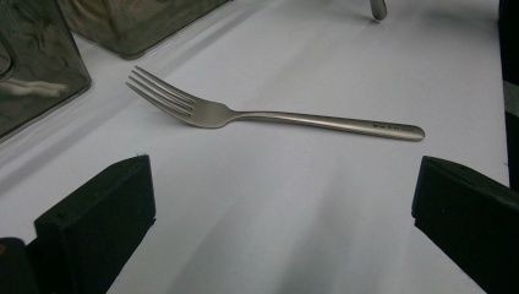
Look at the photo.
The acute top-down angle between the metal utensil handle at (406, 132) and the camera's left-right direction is 5°.
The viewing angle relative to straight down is 38°.
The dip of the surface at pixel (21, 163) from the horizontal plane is 0°.
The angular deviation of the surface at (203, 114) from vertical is 79°.
